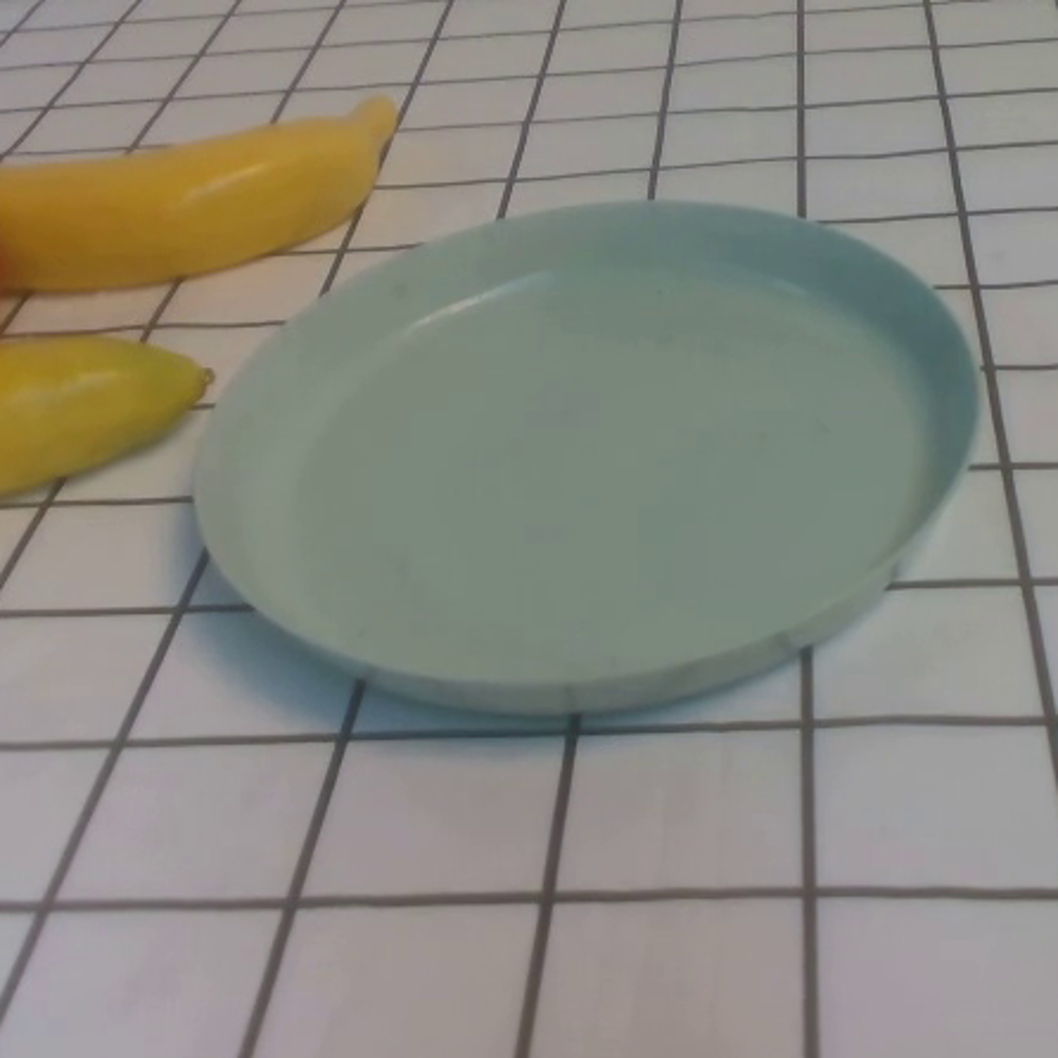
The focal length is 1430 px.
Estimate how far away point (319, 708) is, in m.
0.315
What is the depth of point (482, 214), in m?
0.481
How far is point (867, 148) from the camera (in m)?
0.490
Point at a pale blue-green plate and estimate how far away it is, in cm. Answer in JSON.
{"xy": [601, 456], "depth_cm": 36.9}
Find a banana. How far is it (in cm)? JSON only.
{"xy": [200, 207], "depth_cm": 44.5}
